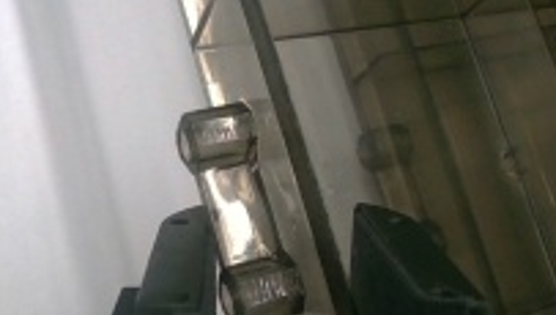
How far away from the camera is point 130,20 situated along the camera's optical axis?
0.529 feet

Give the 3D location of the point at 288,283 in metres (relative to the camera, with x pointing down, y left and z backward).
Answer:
(0.020, -0.002, -0.092)

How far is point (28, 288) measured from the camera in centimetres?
13.1

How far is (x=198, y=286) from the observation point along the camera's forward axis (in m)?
0.07

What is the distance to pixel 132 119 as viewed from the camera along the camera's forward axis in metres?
0.15

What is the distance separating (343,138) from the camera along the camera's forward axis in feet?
0.53

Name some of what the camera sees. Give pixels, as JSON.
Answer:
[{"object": "clear bar handle", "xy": [236, 217]}]

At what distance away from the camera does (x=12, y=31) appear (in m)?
0.15

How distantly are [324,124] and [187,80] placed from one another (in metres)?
0.04

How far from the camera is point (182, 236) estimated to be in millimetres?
90

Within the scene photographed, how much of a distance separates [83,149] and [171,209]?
0.087ft

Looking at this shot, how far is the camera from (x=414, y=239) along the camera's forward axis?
0.09 metres

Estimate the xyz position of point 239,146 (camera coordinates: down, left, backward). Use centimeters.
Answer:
(-0.2, 0.6, -9.8)

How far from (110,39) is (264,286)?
0.09 m
